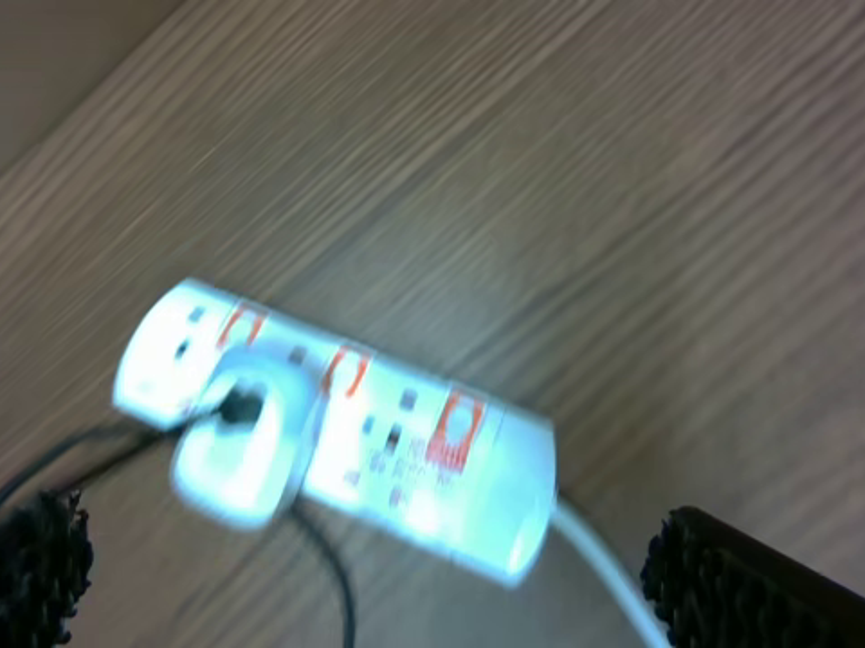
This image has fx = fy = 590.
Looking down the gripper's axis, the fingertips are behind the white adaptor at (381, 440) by 5.3 in.
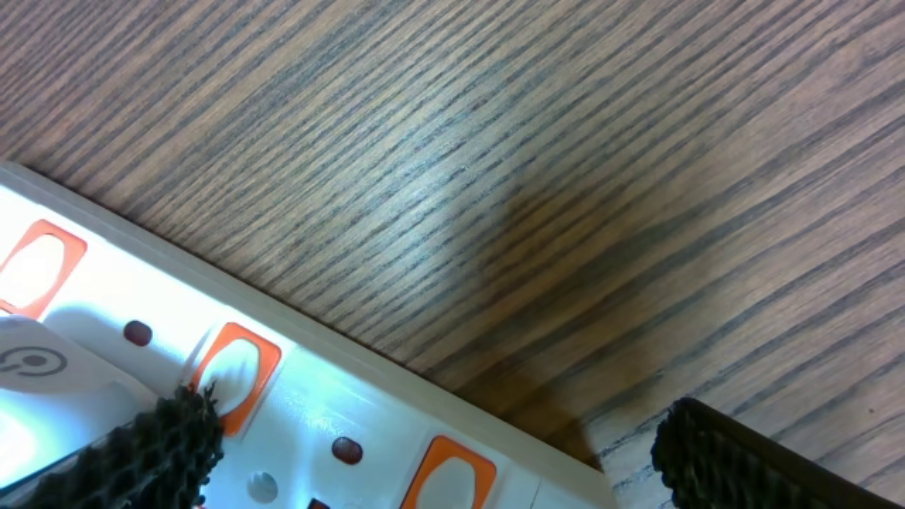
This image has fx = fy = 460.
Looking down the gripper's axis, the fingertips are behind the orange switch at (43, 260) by 0.9 in.
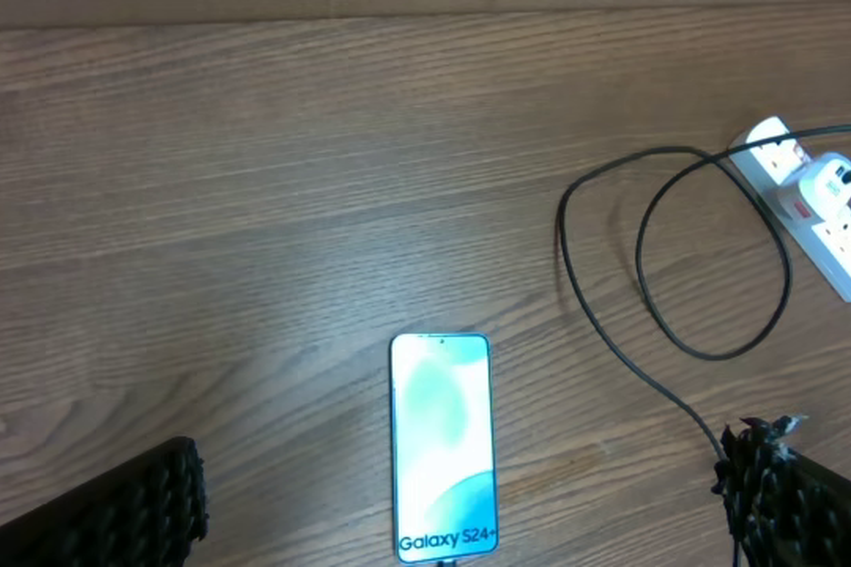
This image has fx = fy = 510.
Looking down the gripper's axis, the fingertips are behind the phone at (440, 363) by 9.6 in.
